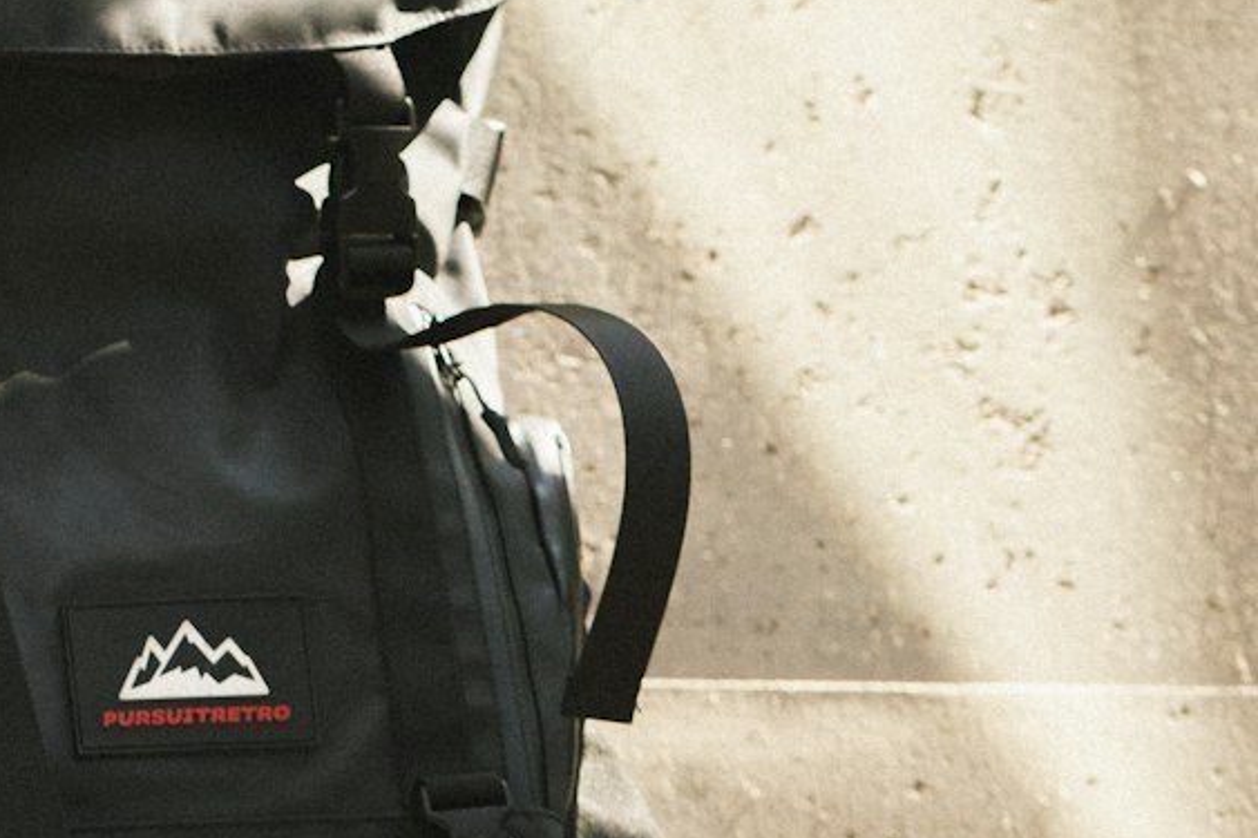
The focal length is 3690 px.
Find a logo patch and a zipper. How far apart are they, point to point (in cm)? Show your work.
Logo patch: pixel (188, 678), depth ~ 110.7 cm
Zipper: pixel (490, 591), depth ~ 113.8 cm
Offset in the image plane ~ 9.7 cm
Depth offset = 113.8 - 110.7 = 3.1 cm
Straight-line distance = sqrt(offset in the image plane**2 + depth offset**2) = sqrt(9.7**2 + 3.1**2) = 10.2 cm
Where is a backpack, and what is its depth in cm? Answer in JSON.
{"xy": [83, 524], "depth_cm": 111.5}
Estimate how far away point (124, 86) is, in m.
1.14
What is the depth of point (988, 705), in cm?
138.9
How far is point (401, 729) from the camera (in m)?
1.12
